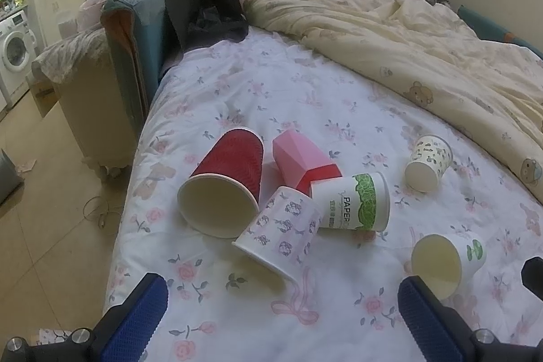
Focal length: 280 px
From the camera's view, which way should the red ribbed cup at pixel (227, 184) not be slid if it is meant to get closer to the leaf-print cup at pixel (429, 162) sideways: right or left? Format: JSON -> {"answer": "left"}
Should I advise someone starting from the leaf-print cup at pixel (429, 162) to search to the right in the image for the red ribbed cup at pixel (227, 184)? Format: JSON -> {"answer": "no"}
